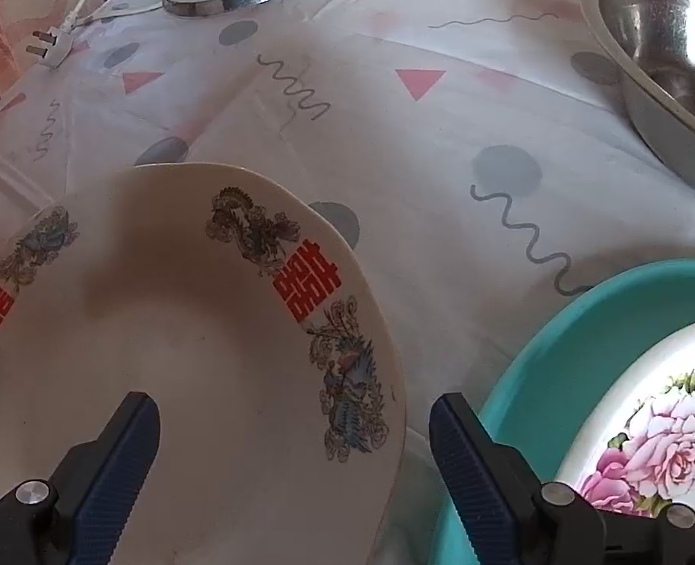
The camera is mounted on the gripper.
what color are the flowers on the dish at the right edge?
mostly pink
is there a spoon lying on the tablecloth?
no, there's no spoon in view.
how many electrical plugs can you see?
there's one plug, up in the top left.
How far is pixel (509, 295) away from pixel (327, 435), in centimeters?
They're about 8.5 cm apart.
how far is the teal plate at (530, 404) from the cream dragon-and-phoenix plate at (182, 411) in real life
Use centimeters.
The distance is about 11.9 cm.
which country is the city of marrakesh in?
morocco
